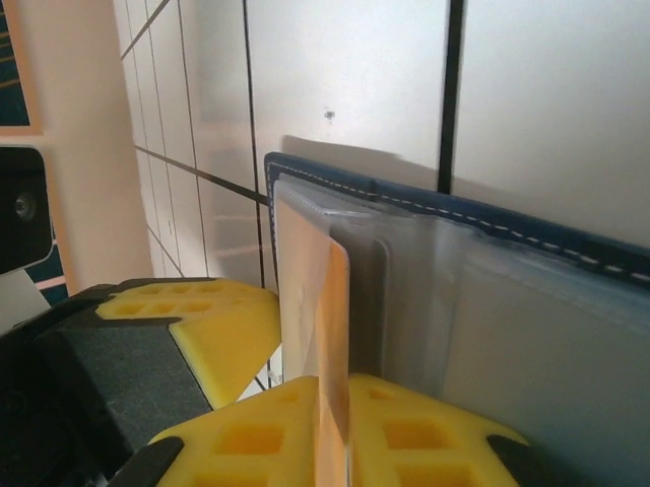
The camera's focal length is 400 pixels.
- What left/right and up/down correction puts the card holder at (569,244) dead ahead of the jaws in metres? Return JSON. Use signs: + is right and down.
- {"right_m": 0.03, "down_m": -0.05}
